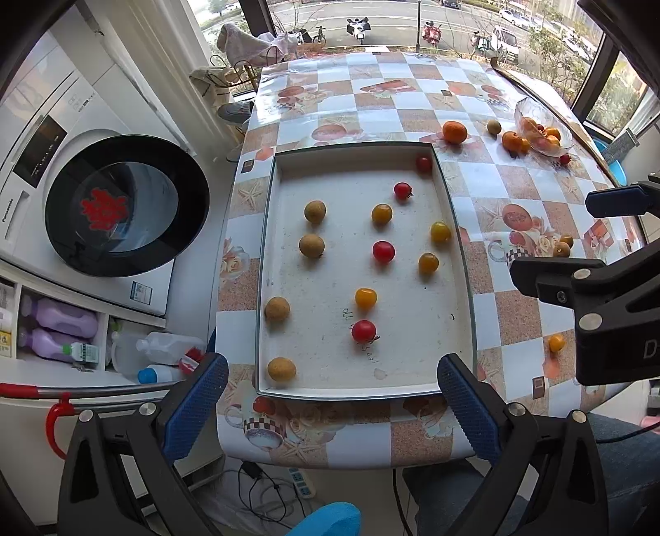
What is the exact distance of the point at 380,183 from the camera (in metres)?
0.301

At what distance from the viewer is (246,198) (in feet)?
1.074

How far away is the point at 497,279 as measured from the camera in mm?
253

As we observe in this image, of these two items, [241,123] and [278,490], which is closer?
[278,490]

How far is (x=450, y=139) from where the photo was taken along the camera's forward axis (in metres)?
0.304

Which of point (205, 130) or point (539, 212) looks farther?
point (205, 130)

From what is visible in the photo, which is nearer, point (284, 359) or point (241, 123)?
point (284, 359)

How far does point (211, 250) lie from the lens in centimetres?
95.1

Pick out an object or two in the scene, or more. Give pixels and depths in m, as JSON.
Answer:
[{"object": "white tray", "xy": [461, 263], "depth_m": 0.236}]

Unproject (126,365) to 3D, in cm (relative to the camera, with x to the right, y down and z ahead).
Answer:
(-70.8, 28.7, 62.7)

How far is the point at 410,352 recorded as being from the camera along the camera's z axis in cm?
24.1

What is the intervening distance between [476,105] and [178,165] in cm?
63.8

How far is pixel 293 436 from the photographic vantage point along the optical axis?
0.231m

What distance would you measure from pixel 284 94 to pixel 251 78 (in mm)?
450

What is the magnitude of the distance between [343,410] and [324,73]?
593mm

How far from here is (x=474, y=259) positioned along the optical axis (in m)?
0.263

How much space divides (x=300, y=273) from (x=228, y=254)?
0.105m

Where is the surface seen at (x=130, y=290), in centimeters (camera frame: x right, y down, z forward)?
(-70.1, 2.8, 67.8)
